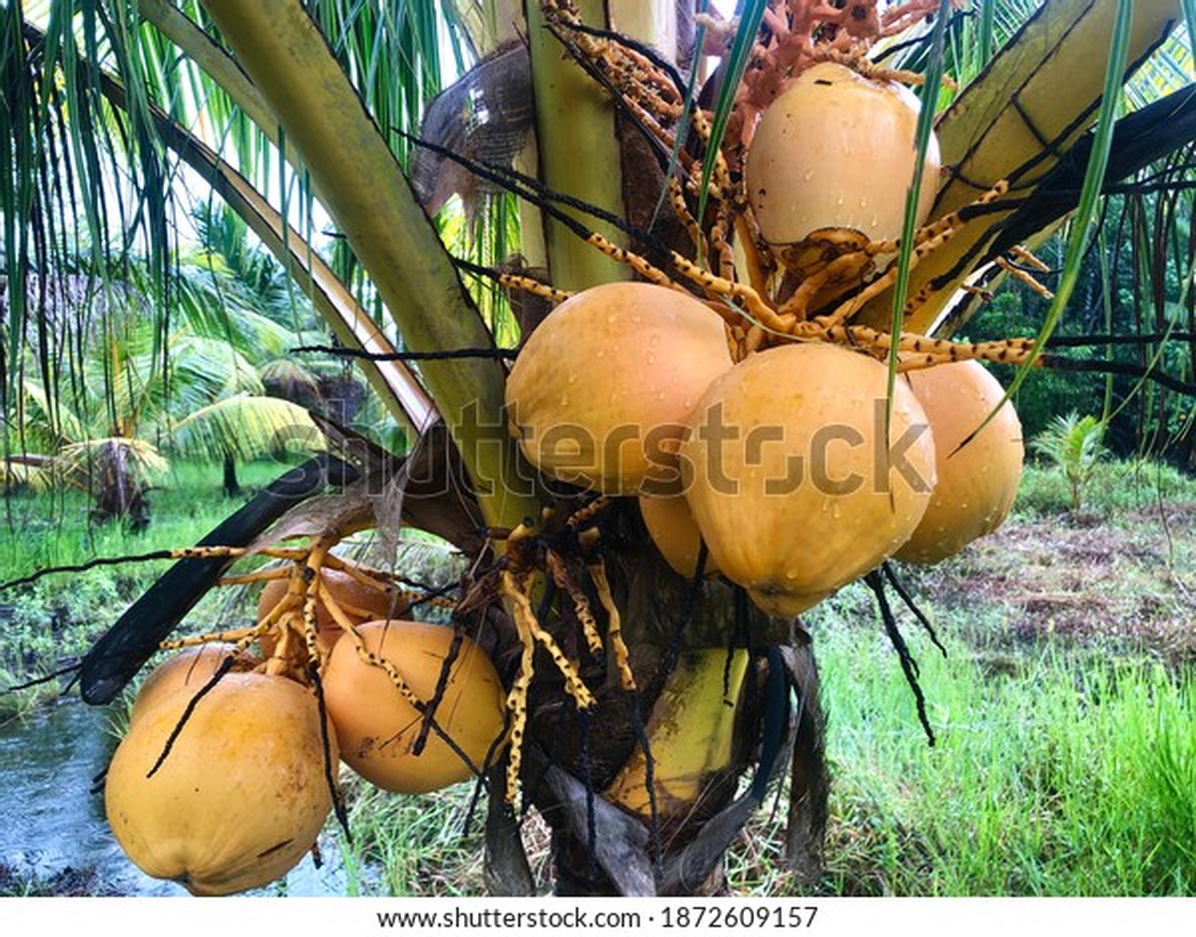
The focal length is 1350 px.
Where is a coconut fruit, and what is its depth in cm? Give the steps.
Location: (806, 471)
Endpoints: (754, 601), (852, 351)
Span in the image = sqrt((852 - 754)**2 + (601 - 351)**2) = 269 px
Real span ~ 21.1 cm
Depth = focal length * real span / span in the image = 1350 * 21.1 / 269 = 105.9 cm
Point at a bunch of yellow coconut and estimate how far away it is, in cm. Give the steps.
Location: (778, 407)
Endpoints: (722, 575), (866, 80)
Span in the image = sqrt((866 - 722)**2 + (575 - 80)**2) = 516 px
Real span ~ 41.7 cm
Depth = focal length * real span / span in the image = 1350 * 41.7 / 516 = 109.1 cm
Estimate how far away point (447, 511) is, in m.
1.331
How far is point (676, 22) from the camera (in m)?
1.321
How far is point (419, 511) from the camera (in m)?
1.327
